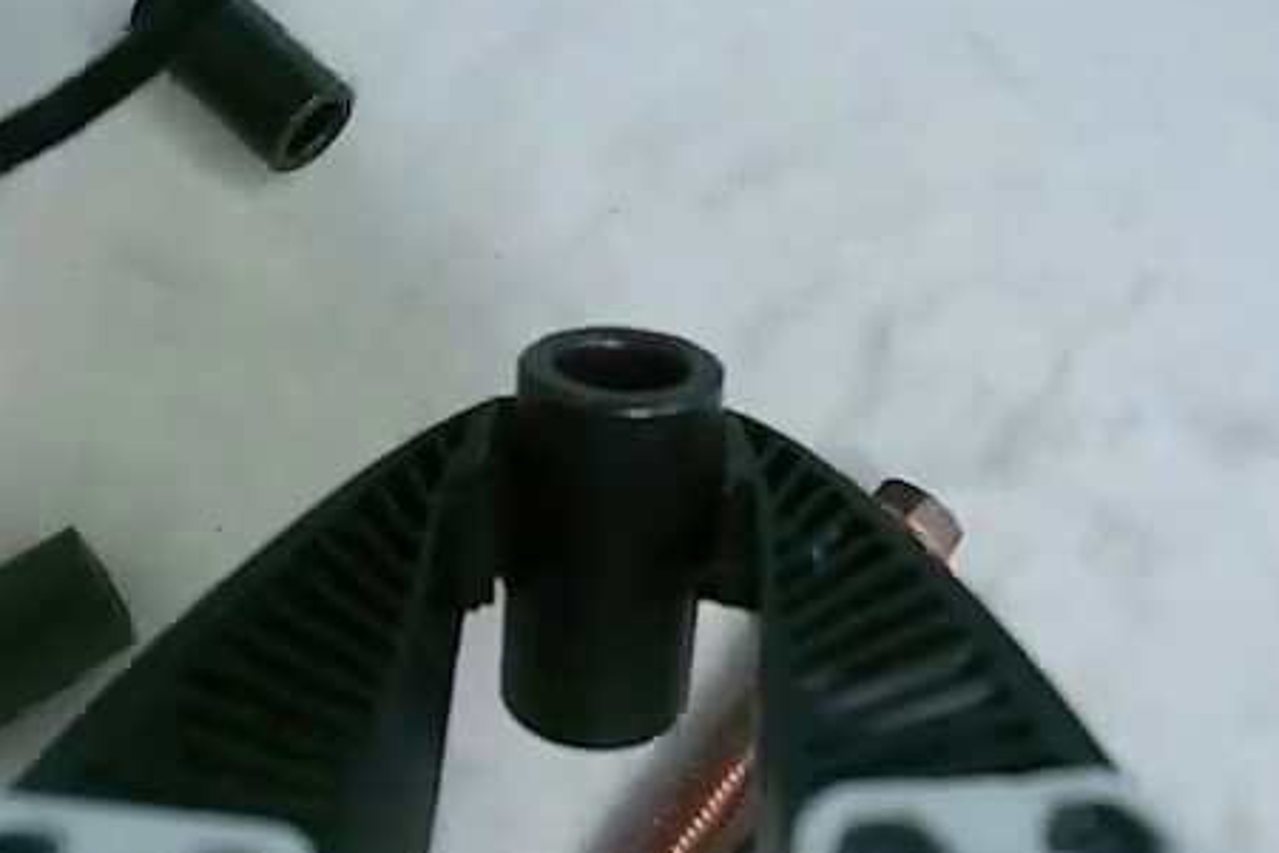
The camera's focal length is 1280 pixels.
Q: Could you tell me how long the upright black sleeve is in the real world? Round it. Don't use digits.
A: four centimetres
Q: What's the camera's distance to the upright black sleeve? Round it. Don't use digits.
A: twelve centimetres
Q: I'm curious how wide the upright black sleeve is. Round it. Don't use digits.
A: two centimetres
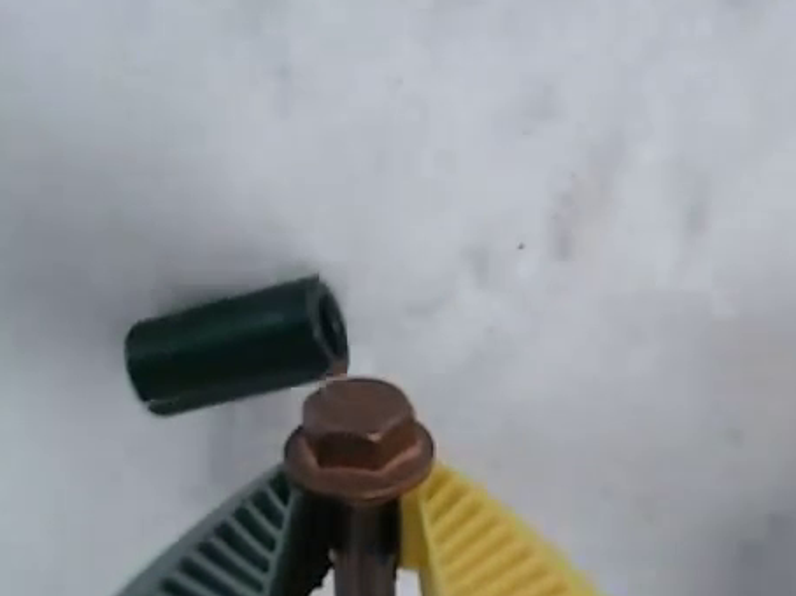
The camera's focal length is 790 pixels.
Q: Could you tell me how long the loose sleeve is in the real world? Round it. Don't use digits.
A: four centimetres
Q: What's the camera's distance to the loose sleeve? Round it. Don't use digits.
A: thirteen centimetres
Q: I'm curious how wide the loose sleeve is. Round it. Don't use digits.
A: two centimetres
